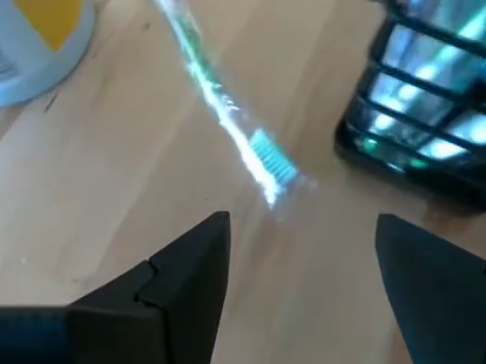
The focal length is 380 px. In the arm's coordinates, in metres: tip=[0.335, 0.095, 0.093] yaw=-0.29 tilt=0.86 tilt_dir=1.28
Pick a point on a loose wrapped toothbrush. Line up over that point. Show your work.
Loose wrapped toothbrush: at (224, 109)
Going straight down, the gripper lands at: (290, 291)
Offset right in the picture ≈ -0.034 m
Offset up in the picture ≈ 0.097 m
Picture right, in the arm's axes = (cos(yaw), sin(yaw)) = (cos(-0.29), sin(-0.29)) = (0.958, -0.286)
Picture up, in the arm's axes = (-sin(yaw), cos(yaw)) = (0.286, 0.958)
Move = offset right × picture right + offset up × picture up = -0.034 × (0.958, -0.286) + 0.097 × (0.286, 0.958) = (-0.005, 0.103) m
Target = tip + move = (0.335, 0.095) + (-0.005, 0.103) = (0.330, 0.198) m
Length of the move = √((-0.005)² + 0.103²) = 0.103 m
Lined up to begin with (within 0.02 m)? 0.103 ≥ 0.02, so no
